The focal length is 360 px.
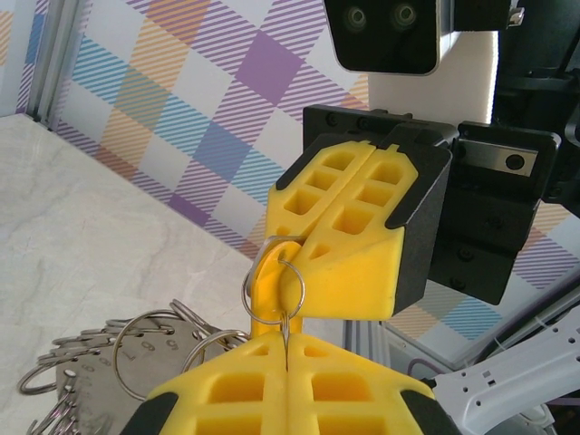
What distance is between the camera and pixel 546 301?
0.687 metres

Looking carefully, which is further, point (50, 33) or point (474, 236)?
point (50, 33)

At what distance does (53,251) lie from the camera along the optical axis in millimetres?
463

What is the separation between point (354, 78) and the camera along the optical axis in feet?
1.906

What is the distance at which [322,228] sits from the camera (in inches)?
4.28

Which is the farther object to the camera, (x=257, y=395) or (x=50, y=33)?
(x=50, y=33)

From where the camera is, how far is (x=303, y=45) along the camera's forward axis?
0.573m

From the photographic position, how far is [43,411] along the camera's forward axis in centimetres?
33.1

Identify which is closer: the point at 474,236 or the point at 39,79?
the point at 474,236

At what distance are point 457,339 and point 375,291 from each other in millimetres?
786

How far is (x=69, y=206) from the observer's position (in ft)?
1.746

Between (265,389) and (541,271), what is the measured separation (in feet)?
2.567

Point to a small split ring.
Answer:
[247, 284]

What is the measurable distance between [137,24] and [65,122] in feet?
0.833

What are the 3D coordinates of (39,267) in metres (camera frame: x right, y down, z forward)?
(-0.303, 0.061, 0.436)

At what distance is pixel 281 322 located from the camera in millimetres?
102

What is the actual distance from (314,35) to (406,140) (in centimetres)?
50.9

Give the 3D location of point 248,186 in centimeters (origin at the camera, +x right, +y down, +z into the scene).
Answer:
(-7.1, -6.3, 69.8)
